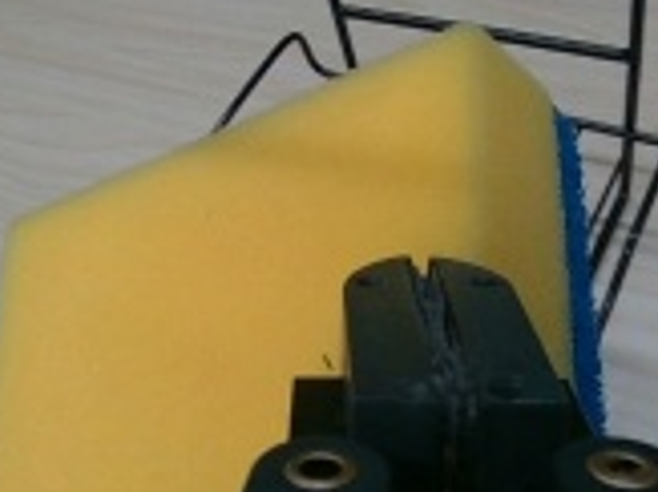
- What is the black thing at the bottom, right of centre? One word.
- Gripper
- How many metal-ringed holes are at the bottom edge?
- There are two metal-ringed holes at the bottom edge.
- Please tell me the depth of the yellow sponge at (276,320) as seen from the camera. Give it in inches. No need to be exact. Use a full sentence.
- In this image, the depth of the yellow sponge at (276,320) is roughly 6 in.
- please estimate depth for pixel (502,187)
Give it in inches. No need to be exact. Tell me briefly.
- Pixel (502,187) is at a depth of 5 in.
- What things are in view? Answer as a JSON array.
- ["yellow and blue sponge", "black wire rack", "black gripper", "pale surface"]
